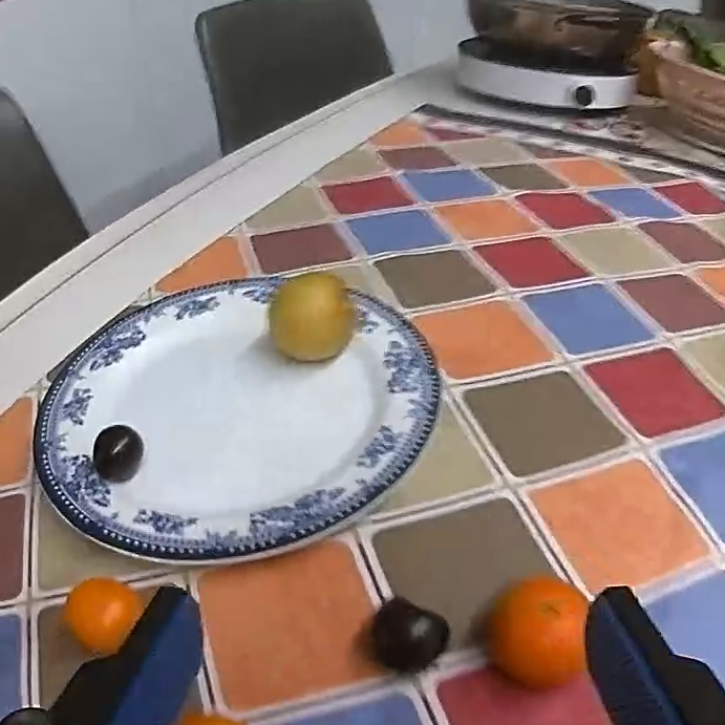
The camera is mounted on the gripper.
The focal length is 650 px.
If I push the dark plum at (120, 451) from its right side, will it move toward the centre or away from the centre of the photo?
away from the centre
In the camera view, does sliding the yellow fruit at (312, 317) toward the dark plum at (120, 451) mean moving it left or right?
left
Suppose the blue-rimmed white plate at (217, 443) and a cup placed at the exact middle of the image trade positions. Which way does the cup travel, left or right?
left
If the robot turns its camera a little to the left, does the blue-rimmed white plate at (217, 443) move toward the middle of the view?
yes
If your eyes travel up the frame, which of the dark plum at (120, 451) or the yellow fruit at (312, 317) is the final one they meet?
the yellow fruit
